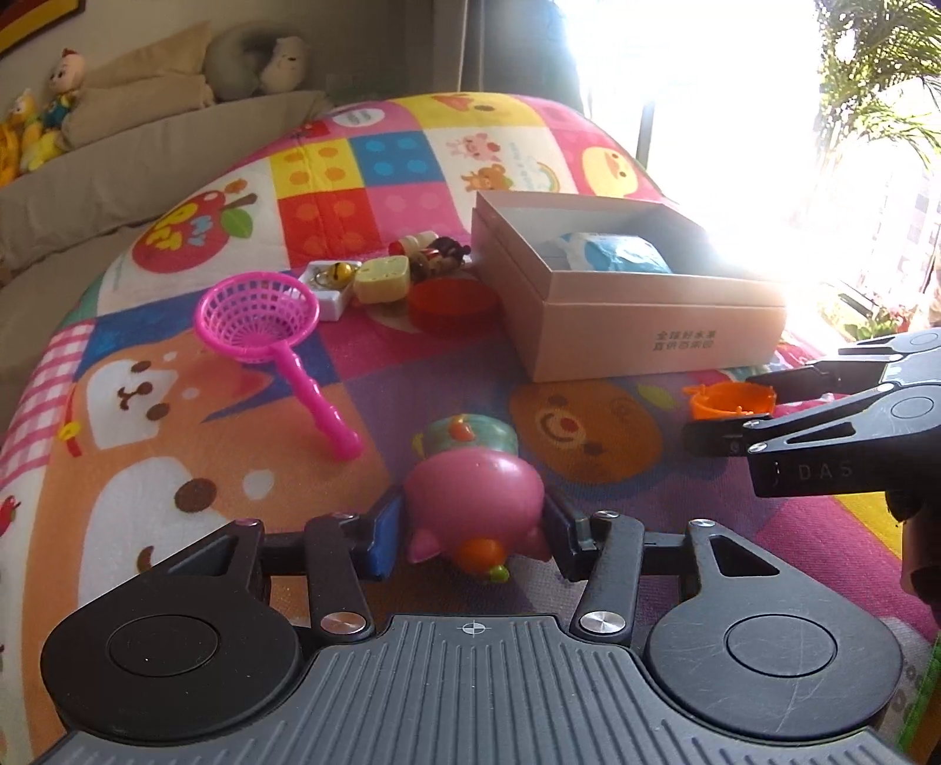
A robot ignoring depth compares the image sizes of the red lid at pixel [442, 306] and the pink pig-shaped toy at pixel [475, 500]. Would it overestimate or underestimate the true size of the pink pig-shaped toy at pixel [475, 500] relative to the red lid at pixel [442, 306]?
Overestimate.
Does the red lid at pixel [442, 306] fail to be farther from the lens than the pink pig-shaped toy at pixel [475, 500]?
No.
